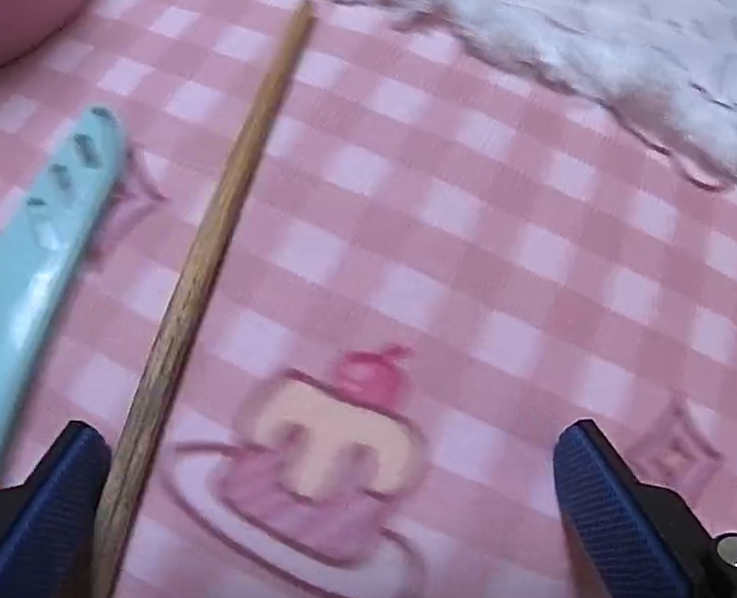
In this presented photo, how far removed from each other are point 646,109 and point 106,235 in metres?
0.146

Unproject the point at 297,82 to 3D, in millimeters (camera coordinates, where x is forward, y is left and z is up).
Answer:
(150, 18, 57)

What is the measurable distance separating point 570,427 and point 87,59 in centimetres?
15.9

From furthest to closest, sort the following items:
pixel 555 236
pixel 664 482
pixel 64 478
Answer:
1. pixel 555 236
2. pixel 664 482
3. pixel 64 478

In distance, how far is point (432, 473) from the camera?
0.382ft

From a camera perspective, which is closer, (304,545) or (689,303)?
(304,545)

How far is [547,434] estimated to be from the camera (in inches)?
4.75

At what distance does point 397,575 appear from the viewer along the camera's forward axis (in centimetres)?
10.8

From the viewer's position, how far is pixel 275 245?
13.3 cm

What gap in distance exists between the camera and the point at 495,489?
0.116m

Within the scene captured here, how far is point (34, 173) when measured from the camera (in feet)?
0.446

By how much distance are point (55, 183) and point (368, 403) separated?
0.090 metres

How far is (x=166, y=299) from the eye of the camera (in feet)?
0.413

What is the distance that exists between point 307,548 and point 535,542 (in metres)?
0.046

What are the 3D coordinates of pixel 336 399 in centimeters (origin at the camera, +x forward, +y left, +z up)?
(12.1, 0.6, -2.1)

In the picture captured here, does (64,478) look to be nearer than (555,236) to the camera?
Yes

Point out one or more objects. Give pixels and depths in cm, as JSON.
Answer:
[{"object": "chopstick", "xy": [212, 242], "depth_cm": 13.1}, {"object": "knife", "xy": [18, 290], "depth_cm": 11.9}]

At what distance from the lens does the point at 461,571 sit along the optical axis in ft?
0.359
